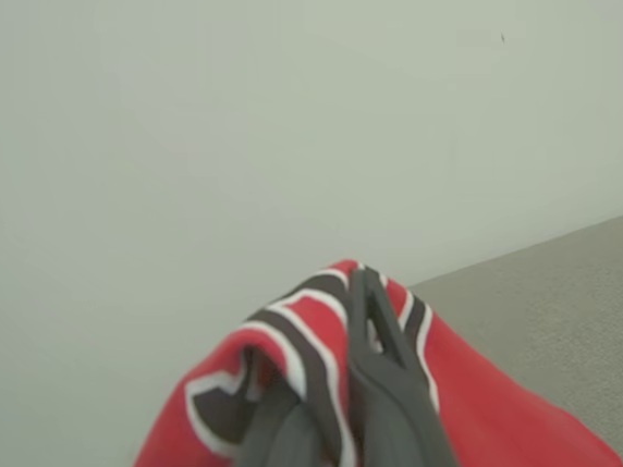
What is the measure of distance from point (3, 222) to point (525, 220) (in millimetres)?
628

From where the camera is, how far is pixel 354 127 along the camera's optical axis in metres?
0.631

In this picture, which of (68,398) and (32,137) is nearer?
(32,137)

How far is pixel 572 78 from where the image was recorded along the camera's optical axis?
66.3 cm

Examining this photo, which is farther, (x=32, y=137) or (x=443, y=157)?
(x=443, y=157)

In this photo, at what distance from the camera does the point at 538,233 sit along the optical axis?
71.3 cm

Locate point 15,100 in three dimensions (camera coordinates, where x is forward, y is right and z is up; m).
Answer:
(0.562, -0.303, 0.136)

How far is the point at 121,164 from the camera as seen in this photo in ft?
1.961

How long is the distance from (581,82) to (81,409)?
74.3 centimetres

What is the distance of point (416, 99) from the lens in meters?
0.634

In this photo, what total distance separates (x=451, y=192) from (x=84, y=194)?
1.417ft

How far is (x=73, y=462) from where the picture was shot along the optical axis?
686 mm

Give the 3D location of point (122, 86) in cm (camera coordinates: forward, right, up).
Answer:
(57.6, -19.7, 15.4)

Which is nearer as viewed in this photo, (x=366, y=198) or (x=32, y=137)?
(x=32, y=137)

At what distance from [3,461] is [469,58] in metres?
0.757

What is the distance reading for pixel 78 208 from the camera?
0.603 m

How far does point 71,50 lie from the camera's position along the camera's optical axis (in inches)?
21.97

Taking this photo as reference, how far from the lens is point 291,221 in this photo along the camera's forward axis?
64.9 centimetres

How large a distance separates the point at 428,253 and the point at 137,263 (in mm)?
360

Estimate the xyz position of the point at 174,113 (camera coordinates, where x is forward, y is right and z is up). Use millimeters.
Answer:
(592, -147, 129)

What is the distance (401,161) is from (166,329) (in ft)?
1.155
